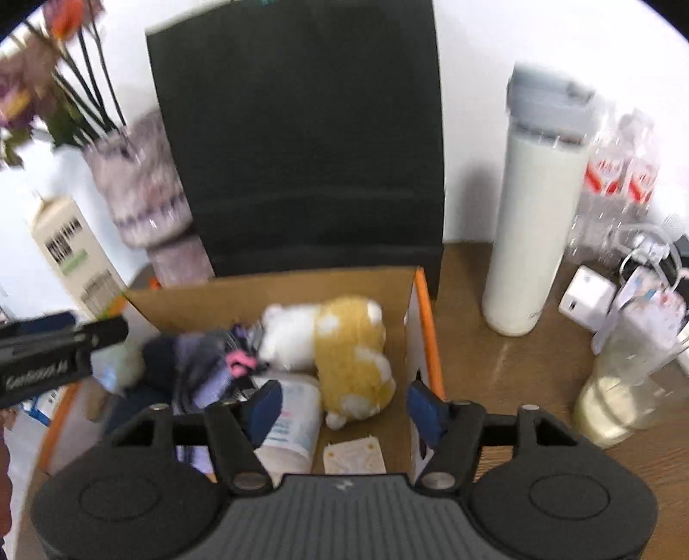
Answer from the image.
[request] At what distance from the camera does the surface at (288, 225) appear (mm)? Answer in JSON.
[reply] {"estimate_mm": 297}
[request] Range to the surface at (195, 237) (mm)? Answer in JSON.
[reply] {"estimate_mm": 357}
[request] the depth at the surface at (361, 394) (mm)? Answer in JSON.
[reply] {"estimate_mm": 216}
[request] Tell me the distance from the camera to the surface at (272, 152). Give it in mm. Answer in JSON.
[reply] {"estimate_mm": 245}
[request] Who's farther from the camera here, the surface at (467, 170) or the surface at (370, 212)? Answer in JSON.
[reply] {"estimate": "surface at (467, 170)"}
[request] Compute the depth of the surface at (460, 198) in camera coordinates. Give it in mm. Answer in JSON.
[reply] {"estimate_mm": 360}
